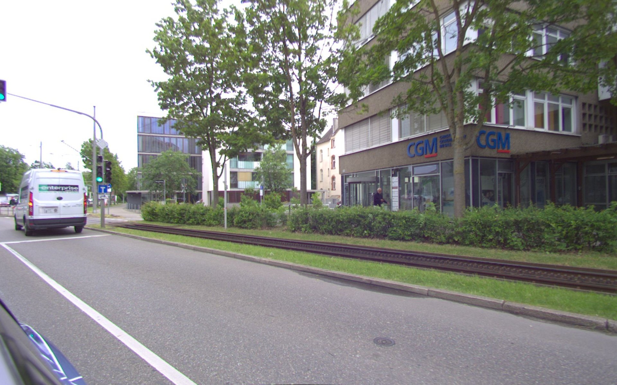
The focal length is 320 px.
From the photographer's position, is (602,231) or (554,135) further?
(554,135)

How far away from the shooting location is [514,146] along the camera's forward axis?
564 inches

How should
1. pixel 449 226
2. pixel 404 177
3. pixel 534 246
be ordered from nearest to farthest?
1. pixel 534 246
2. pixel 449 226
3. pixel 404 177

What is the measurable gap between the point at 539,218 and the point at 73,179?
16.5 m

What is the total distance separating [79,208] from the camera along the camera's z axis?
13514 mm

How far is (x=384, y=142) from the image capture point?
19.0 meters

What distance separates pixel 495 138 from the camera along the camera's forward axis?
13831 millimetres

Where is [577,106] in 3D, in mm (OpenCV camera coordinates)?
(14077, -4265, 16494)

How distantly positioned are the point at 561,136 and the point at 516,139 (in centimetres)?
315

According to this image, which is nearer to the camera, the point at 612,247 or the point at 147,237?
the point at 612,247

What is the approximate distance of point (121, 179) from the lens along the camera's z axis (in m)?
68.3

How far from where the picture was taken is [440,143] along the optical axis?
1495cm

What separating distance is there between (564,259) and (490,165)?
11.3m

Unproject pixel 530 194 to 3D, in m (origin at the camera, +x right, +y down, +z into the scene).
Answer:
(10.52, 0.13, 14.86)

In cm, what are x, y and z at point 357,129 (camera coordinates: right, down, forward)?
(363, -410, 2168)

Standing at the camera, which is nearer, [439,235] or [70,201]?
[439,235]

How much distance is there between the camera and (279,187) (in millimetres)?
39878

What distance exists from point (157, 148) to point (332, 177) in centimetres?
2781

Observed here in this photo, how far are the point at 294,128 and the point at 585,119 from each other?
50.1ft

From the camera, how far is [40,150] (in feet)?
153

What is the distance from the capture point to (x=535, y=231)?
8566mm

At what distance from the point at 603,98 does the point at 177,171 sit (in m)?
38.4

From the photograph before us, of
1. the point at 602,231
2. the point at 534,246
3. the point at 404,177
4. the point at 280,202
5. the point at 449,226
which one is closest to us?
the point at 602,231
